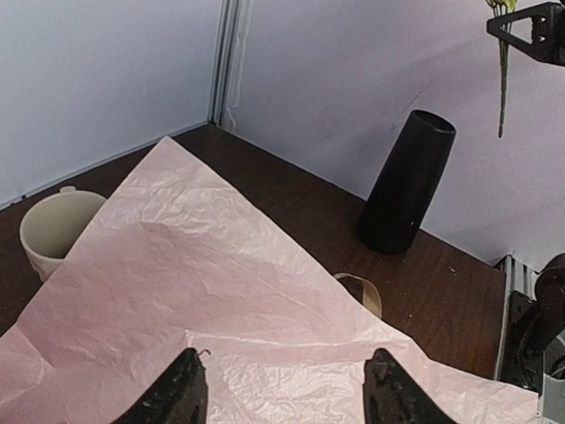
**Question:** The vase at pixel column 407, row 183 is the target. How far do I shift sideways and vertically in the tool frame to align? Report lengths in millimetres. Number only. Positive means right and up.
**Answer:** +170, -100

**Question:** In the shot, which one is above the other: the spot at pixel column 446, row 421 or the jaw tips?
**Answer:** the jaw tips

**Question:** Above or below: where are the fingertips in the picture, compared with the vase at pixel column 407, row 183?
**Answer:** below

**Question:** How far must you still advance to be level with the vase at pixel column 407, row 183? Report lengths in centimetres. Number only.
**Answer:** 36.0

